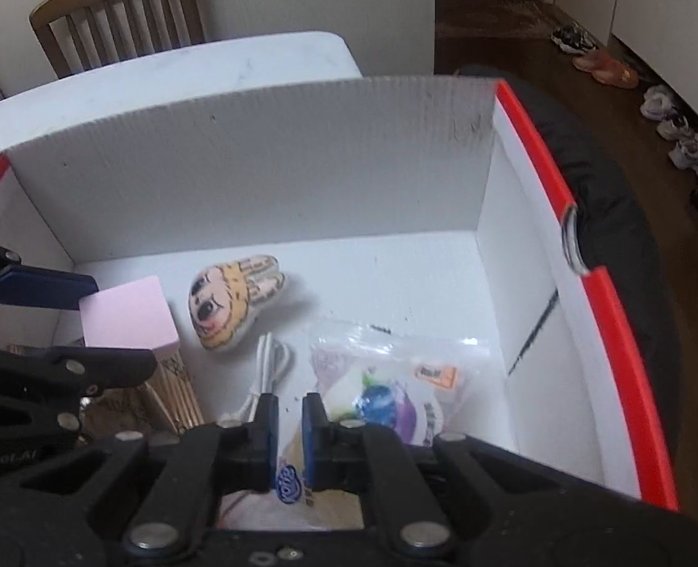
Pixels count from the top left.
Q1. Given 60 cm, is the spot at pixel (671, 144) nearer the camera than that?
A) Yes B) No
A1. B)

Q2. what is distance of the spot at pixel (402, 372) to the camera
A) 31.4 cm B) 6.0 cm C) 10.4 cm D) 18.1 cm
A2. D)

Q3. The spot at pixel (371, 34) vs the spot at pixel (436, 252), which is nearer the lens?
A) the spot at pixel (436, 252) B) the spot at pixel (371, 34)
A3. A)

